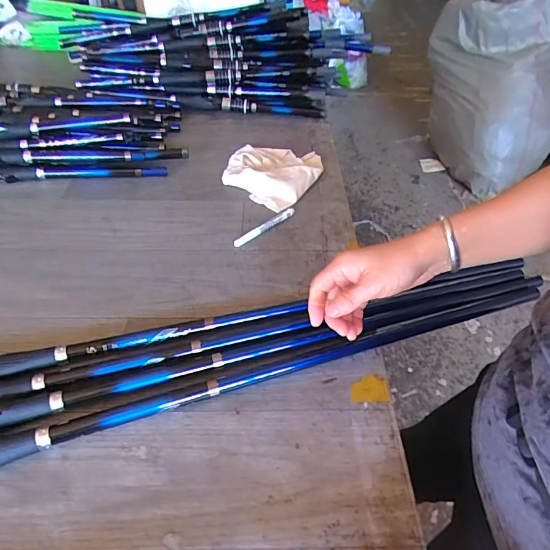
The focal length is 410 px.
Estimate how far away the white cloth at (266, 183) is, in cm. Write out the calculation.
Opposite edges: (221, 177), (319, 177)
Physical size across the view ~ 18.0 cm
Size in pixels = 319 - 221 = 98 px
Depth = focal length * physical size / size in pixels = 410 * 18.0 / 98 = 75.3 cm
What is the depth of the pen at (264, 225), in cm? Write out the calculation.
Opposite edges: (233, 246), (294, 209)
Physical size across the view ~ 11.2 cm
Size in pixels = sqrt((294 - 233)**2 + (246 - 209)**2) = 71 px
Depth = focal length * physical size / size in pixels = 410 * 11.2 / 71 = 64.7 cm
